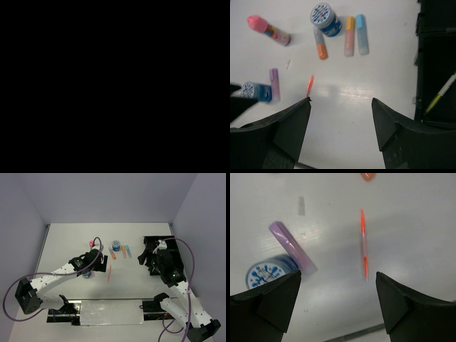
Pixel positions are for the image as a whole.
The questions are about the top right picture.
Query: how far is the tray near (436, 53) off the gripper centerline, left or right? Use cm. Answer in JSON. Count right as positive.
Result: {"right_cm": 20.6}
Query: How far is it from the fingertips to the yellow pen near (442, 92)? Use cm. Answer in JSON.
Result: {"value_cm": 24.0}
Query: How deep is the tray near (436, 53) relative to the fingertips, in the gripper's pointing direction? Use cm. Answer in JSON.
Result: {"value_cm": 16.9}
